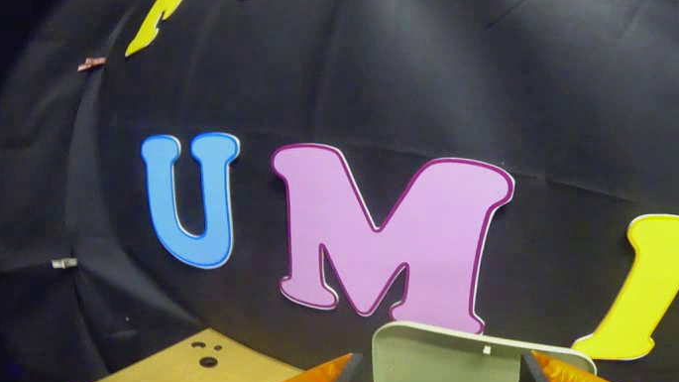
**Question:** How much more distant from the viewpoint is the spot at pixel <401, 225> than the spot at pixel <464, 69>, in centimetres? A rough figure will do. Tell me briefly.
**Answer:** Approximately 6 centimeters.

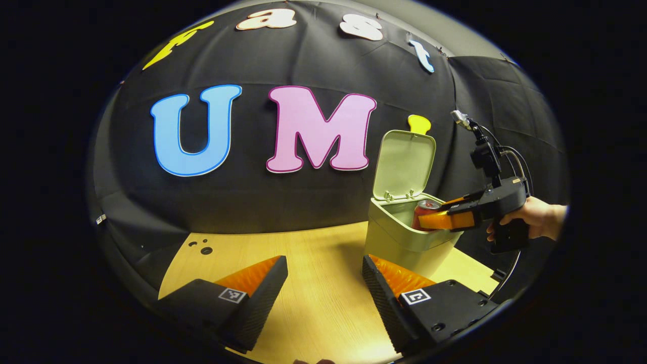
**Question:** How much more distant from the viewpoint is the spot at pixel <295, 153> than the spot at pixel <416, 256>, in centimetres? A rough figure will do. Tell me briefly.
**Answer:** Approximately 25 centimeters.

